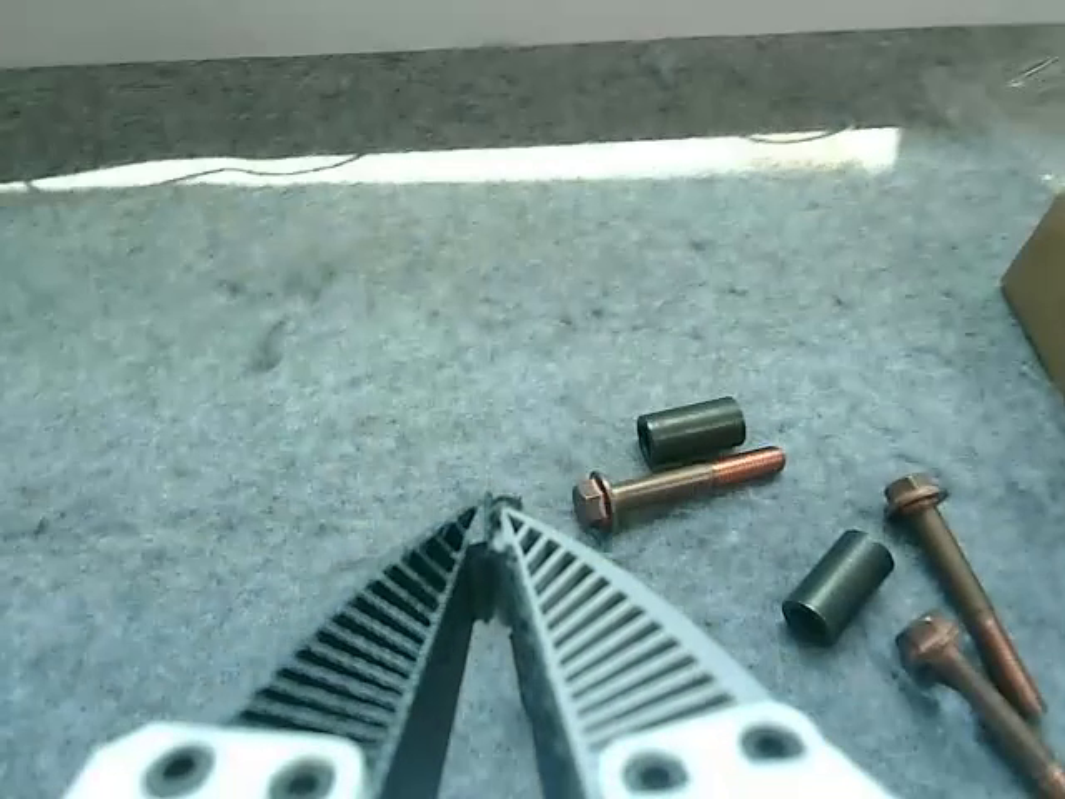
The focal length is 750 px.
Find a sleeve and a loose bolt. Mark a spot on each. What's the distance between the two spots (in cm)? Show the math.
Sleeve: pixel (691, 430), depth ≈ 25.6 cm
Loose bolt: pixel (674, 483), depth ≈ 25.0 cm
Offset across the image ≈ 1.9 cm
Depth offset = 25.6 - 25.0 = 0.6 cm
Distance = √(offset across the image² + depth offset²) = √(1.9² + 0.6²) = 2.0 cm
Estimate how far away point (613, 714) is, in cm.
8.5
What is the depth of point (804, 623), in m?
0.23
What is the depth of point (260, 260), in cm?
32.7
